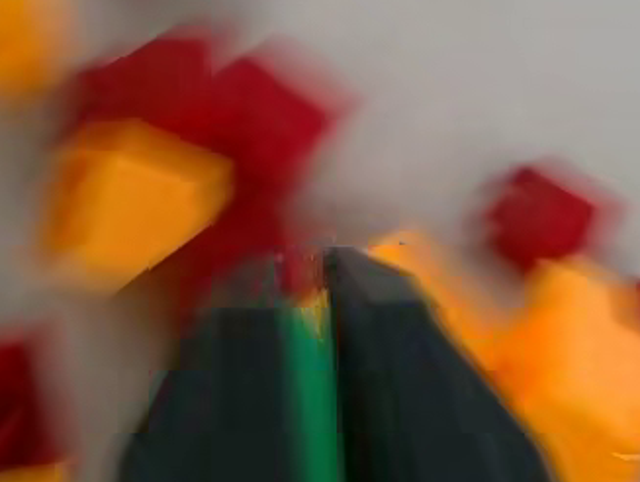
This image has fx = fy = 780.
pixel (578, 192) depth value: 204 mm
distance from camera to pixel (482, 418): 68 mm
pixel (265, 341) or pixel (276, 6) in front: Pixel (265, 341)
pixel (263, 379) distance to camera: 69 mm
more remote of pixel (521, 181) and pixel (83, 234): Pixel (521, 181)
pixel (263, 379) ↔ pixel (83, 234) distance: 88 mm
